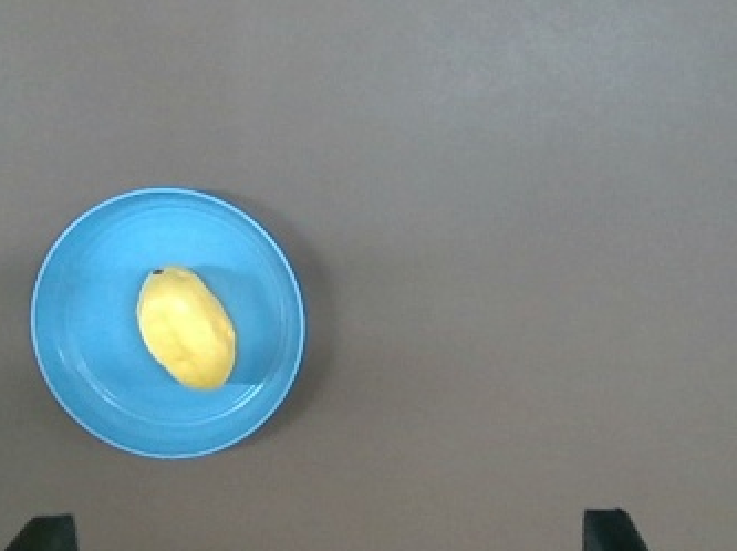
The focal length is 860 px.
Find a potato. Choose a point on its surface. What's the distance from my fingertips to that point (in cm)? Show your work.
Where the fingertips would meet: at (332, 527), depth: about 16.4 cm
Potato: at (187, 328), depth: about 57.2 cm
Forward = object depth - fingertip depth = 57.2 - 16.4 = 40.8 cm
Right of the fingertips: about -12.4 cm
Down from the fingertips: about 1.6 cm
Total distance = sqrt(forward^2 + right^2 + down^2) = sqrt(40.8^2 + (-12.4)^2 + 1.6^2) = 42.7 cm
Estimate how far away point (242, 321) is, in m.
0.62
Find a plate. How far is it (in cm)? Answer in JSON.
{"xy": [98, 348], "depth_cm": 63.0}
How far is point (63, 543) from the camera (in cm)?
14.2
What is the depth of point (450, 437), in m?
0.64
